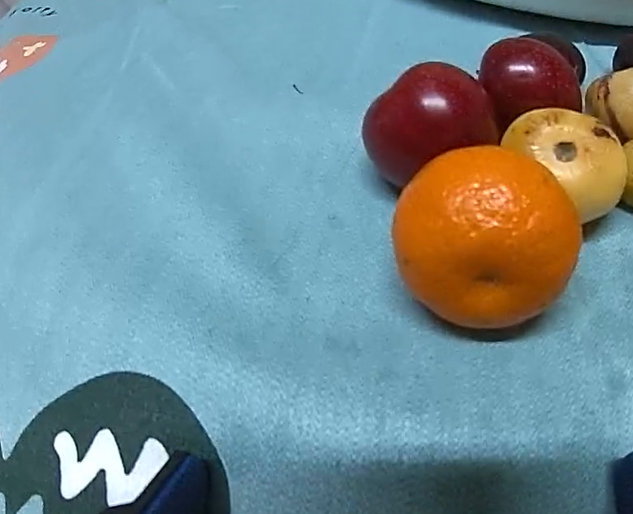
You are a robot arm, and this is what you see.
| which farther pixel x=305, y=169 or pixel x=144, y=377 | pixel x=305, y=169 |
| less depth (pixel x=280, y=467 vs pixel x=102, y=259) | pixel x=280, y=467 |
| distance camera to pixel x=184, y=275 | 15.0 cm |
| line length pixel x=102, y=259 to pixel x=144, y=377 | 5.1 cm |
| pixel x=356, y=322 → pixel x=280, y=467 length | 4.3 cm |
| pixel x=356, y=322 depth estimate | 13.1 cm |
